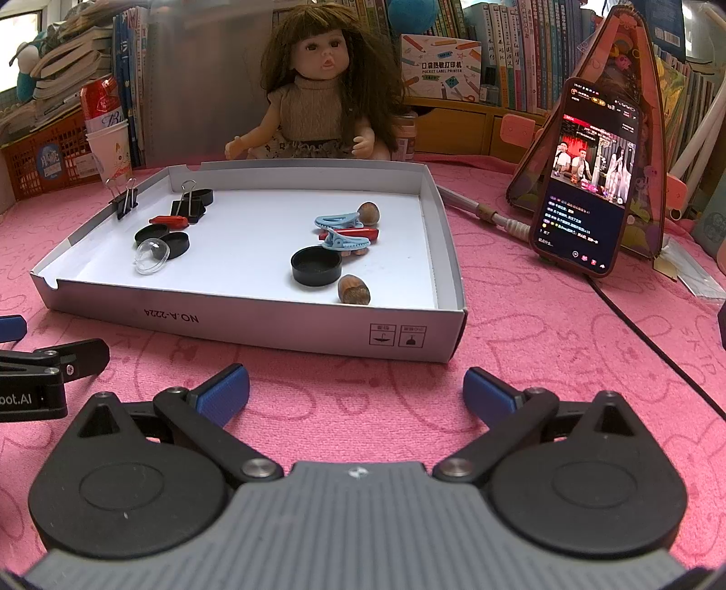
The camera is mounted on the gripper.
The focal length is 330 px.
Operator: Can you measure the point at (536, 244) to the point at (196, 66), in inches? Format: JSON
Robot: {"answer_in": 20.8}
Operator: How much greater is the camera distance to the point at (425, 110) than to the point at (569, 328), in inches? Format: JSON
Robot: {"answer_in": 9.5}
Operator: Check which of the point at (81, 335) and the point at (112, 220) is farther from the camera. Format: JSON
Robot: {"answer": "point at (112, 220)"}
Operator: Is the point at (196, 66) in front of the point at (536, 244), as seen from the camera? Format: JSON
Robot: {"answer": false}
Operator: Checking: how far is the point at (377, 232) from the point at (569, 328), in inches? Format: JSON
Robot: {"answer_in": 6.2}
Operator: Camera-to-point at (377, 232) range, in inches? Format: JSON
Robot: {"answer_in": 10.1}
Operator: Tell me the distance between the point at (425, 110) and the point at (112, 220). Answer in inches. Format: JSON
Robot: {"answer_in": 16.6}
